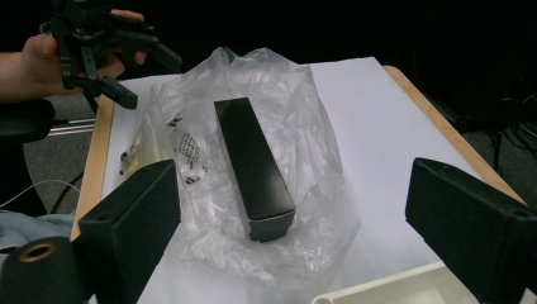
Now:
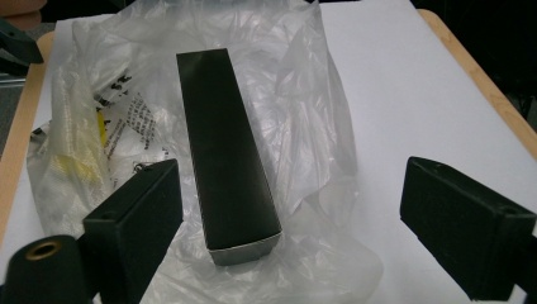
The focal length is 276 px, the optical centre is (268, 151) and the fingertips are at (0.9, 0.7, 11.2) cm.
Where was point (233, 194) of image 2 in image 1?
[263, 188]
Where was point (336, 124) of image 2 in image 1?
[326, 141]
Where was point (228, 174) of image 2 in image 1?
[258, 176]
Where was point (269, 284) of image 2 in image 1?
[288, 247]
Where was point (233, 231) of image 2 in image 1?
[265, 209]
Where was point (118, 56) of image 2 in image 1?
[175, 104]
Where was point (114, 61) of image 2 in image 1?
[172, 107]
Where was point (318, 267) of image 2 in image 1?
[320, 233]
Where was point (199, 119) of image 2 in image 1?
[234, 143]
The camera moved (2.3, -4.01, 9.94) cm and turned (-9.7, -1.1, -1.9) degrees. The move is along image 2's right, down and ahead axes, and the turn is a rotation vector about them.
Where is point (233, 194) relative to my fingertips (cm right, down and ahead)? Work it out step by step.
Same point in image 1: (263, 188)
Lens distortion: small
Without the rotation = (263, 188) rotated by (9.7, 1.1, 1.9) degrees = (268, 141)
Shift in y = 141 - 194 = -53 px
Pixels from centre = 141 - 151 = -10 px
Depth = (focal length * move down - pixels from centre * move ahead) / shift = (276 * (-4.01) - (-10) * 9.94) / (-53) = (-1106.76 - (-99.4)) / (-53) = -1007.36 / (-53) = 19.0 cm
Right of the camera = (x - centre x) * depth / focal length = (233 - 268) * 19.0 / 276 = -2.4 cm
Down from the camera = (y - centre y) * depth / focal length = (194 - 151) * 19.0 / 276 = 3.0 cm
From the fingertips = (right, down, depth) - fingertips = (-2.4, 3.0, 19.0) - (0.9, 0.7, 11.2) = (-3.3, 2.3, 7.8) cm
Would closing now pinch that exact spot? no
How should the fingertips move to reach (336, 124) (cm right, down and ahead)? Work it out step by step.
Same point in image 1: (326, 141)
Lens distortion: small
Without the rotation = (326, 141) rotated by (9.7, 1.1, 1.9) degrees = (334, 95)
Shift in y = 95 - 124 = -29 px
Pixels from centre = 95 - 151 = -56 px
Depth = (focal length * move down - pixels from centre * move ahead) / shift = (276 * (-4.01) - (-56) * 9.94) / (-29) = (-1106.76 - (-556.64)) / (-29) = -550.12 / (-29) = 19.0 cm
Right of the camera = (x - centre x) * depth / focal length = (336 - 268) * 19.0 / 276 = 4.7 cm
Down from the camera = (y - centre y) * depth / focal length = (124 - 151) * 19.0 / 276 = -1.9 cm
From the fingertips = (right, down, depth) - fingertips = (4.7, -1.9, 19.0) - (0.9, 0.7, 11.2) = (3.8, -2.6, 7.8) cm
Would closing now pinch that exact spot? no
